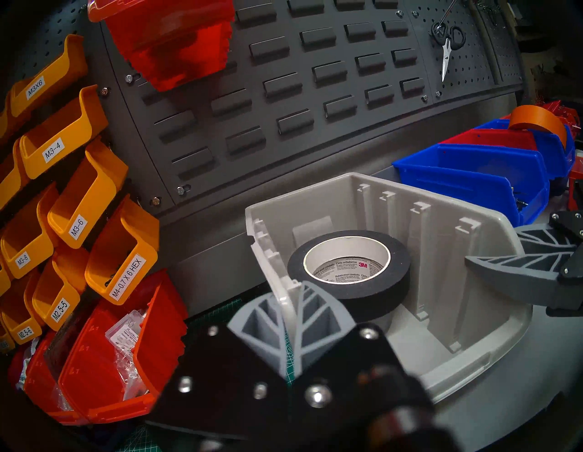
Prompt: the depth at the white core seen at 347,265? Report lengths in mm.
Response: 221 millimeters.

Prompt: How far off is the spot at 283,87 from whoever took this picture? Report lengths in mm.
Response: 278 millimeters.

Prompt: Need depth of the spot at 88,237 from the camera. Report lengths in mm.
Response: 249 millimeters.

